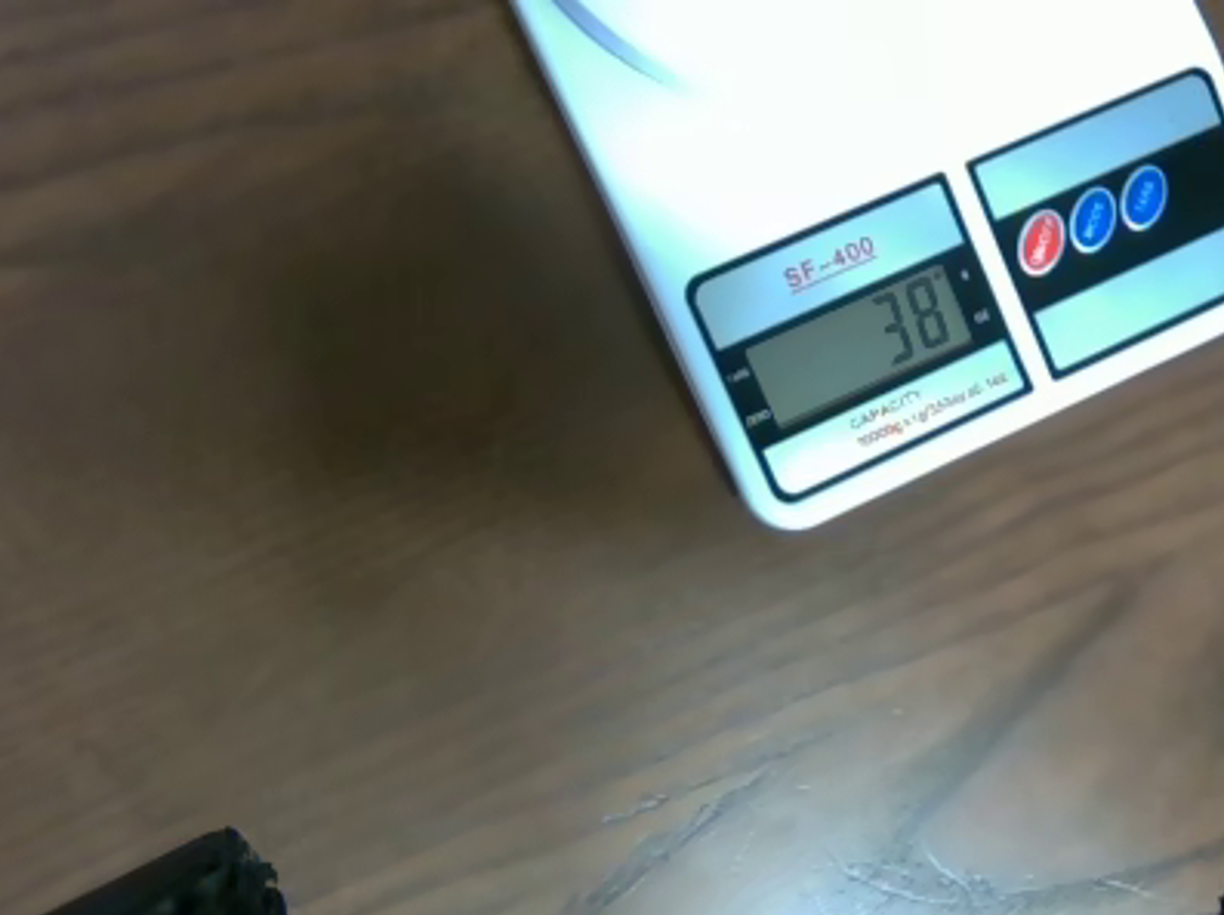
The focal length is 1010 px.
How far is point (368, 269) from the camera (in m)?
0.24
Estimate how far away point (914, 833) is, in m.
0.24
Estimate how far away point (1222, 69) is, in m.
0.24
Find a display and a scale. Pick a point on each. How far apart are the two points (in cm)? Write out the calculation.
Display: at (895, 325), depth ≈ 23.2 cm
Scale: at (938, 189), depth ≈ 23.3 cm
Offset across the image ≈ 3.4 cm
Depth offset = 23.3 − 23.2 = 0.1 cm
Total distance = √(offset across the image² + depth offset²) = √(3.4² + 0.1²) = 3.4 cm
